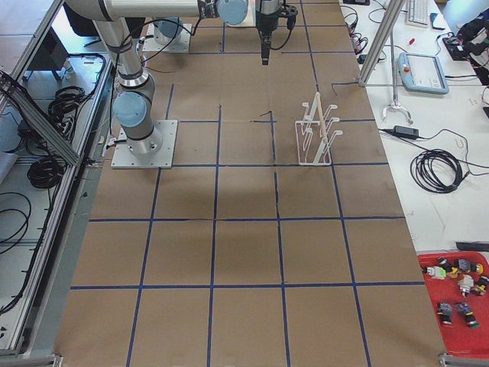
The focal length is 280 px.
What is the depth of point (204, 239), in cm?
102.5
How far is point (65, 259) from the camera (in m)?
1.81
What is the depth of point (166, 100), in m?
1.37
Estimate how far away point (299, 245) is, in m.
1.01
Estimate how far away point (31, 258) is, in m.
1.64
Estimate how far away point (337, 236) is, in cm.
102.6
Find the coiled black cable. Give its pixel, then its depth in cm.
(433, 170), 121.7 cm
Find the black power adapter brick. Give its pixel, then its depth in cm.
(405, 131), 133.1 cm
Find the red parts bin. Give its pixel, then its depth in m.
(457, 282), 1.001 m
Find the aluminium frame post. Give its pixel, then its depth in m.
(377, 46), 1.214 m
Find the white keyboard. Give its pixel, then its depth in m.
(419, 16), 1.766 m
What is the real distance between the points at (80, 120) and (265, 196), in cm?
178.9
